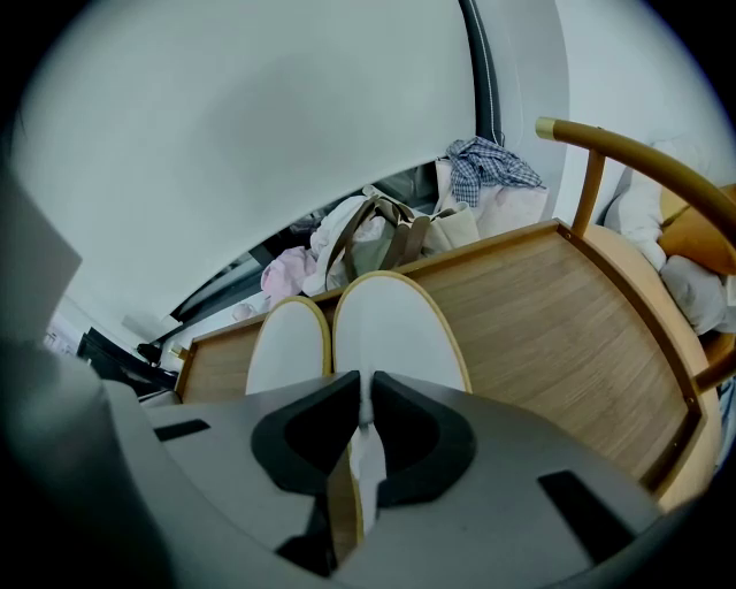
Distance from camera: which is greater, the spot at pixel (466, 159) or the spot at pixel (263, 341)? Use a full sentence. Of the spot at pixel (466, 159) and the spot at pixel (263, 341), the one with the larger depth is the spot at pixel (466, 159).
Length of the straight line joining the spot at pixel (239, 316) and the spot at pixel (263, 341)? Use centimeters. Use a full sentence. From the spot at pixel (239, 316) to the spot at pixel (263, 341) it is 50 centimetres.
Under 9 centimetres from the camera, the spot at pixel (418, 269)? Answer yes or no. No
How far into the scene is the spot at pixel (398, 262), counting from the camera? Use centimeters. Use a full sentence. From where the picture was taken, the spot at pixel (398, 262) is about 37 centimetres away.
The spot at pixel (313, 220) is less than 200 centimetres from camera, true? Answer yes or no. Yes
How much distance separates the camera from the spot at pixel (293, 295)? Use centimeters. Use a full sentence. The spot at pixel (293, 295) lies at roughly 57 centimetres from the camera.
